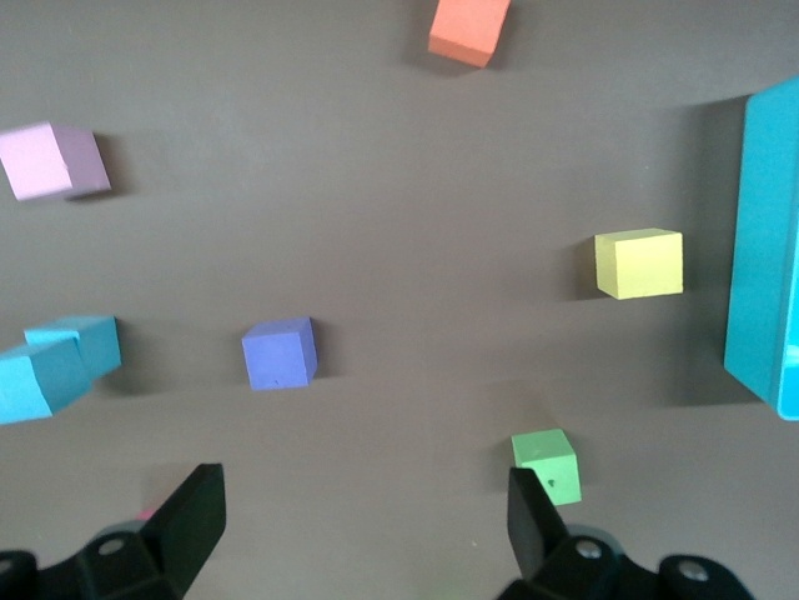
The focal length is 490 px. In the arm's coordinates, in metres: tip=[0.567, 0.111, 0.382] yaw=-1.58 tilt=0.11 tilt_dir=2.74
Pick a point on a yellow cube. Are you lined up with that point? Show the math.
Yellow cube: pixel (639, 263)
Going straight down, the gripper lands at: (403, 281)
Error right in the image ≈ 0.234 m
Error up in the image ≈ 0.027 m
Image right, in the arm's axes = (cos(yaw), sin(yaw)) = (cos(-1.58), sin(-1.58)) = (-0.009, -1.000)
Image up, in the arm's axes = (-sin(yaw), cos(yaw)) = (1.000, -0.009)
Move = error right * image right + error up * image up = 0.234 * (-0.009, -1.000) + 0.027 * (1.000, -0.009) = (0.025, -0.234) m
New position = tip + move = (0.567, 0.111) + (0.025, -0.234) = (0.592, -0.123) m
Length of the move = sqrt(0.025^2 + (-0.234)^2) = 0.235 m
Lined up (within 0.02 m)? 0.235 >= 0.02, so no
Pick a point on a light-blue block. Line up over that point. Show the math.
Light-blue block: pixel (43, 375)
Going straight down, the gripper lands at: (403, 281)
Error right in the image ≈ -0.343 m
Error up in the image ≈ -0.069 m
Image right, in the arm's axes = (cos(yaw), sin(yaw)) = (cos(-1.58), sin(-1.58)) = (-0.009, -1.000)
Image up, in the arm's axes = (-sin(yaw), cos(yaw)) = (1.000, -0.009)
Move = error right * image right + error up * image up = -0.343 * (-0.009, -1.000) + (-0.069) * (1.000, -0.009) = (-0.066, 0.344) m
New position = tip + move = (0.567, 0.111) + (-0.066, 0.344) = (0.501, 0.455) m
Length of the move = sqrt((-0.066)^2 + 0.344^2) = 0.350 m
Lined up to begin with (within 0.02 m)? 0.350 >= 0.02, so no
